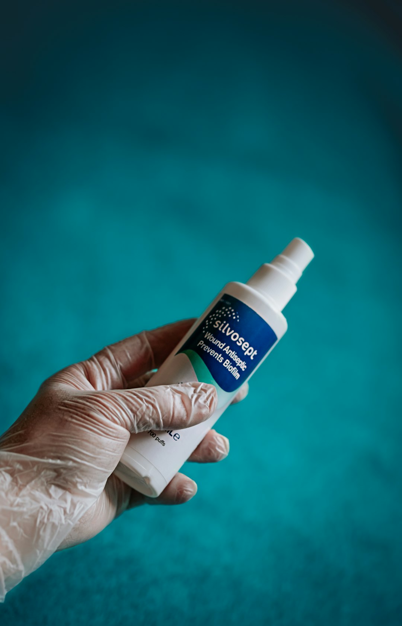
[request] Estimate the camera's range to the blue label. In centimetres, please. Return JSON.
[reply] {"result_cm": 38.0}
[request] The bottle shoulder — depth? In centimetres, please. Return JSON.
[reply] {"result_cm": 38.5}
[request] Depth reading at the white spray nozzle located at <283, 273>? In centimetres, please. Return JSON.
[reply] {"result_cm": 39.9}
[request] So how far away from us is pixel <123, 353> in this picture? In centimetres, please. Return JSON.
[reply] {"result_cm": 45.2}
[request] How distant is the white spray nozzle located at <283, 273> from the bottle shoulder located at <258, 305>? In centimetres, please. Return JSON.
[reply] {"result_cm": 2.8}
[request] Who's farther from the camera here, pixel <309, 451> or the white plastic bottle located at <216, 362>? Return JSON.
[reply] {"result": "pixel <309, 451>"}
